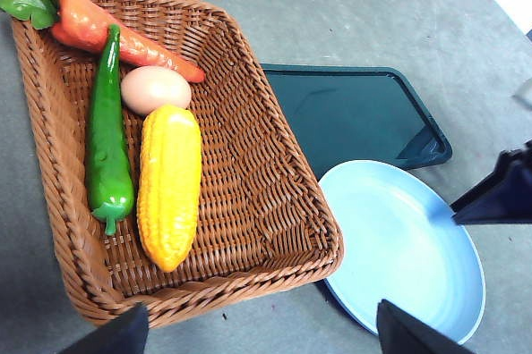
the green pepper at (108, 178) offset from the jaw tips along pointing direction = 18 centimetres.
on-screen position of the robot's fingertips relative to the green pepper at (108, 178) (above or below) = Below.
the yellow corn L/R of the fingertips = Left.
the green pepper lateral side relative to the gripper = Left.
